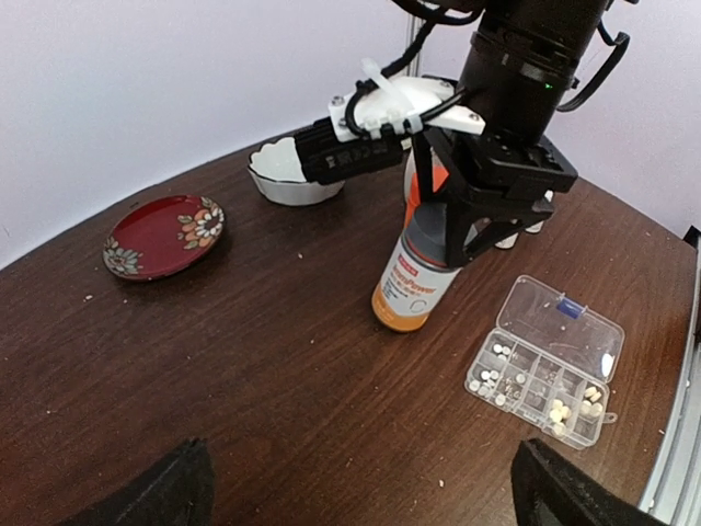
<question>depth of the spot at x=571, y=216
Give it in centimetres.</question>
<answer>The depth is 48.9 cm.</answer>
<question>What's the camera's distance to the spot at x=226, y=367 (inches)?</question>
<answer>Around 11.7 in.</answer>
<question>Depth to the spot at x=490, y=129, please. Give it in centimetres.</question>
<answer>Depth: 17.7 cm.</answer>
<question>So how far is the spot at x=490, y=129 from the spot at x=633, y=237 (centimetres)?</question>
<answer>About 46.1 cm apart.</answer>
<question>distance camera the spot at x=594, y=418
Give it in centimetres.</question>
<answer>25.8 cm from the camera.</answer>
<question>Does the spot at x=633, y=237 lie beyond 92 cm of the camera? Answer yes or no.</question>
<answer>No</answer>
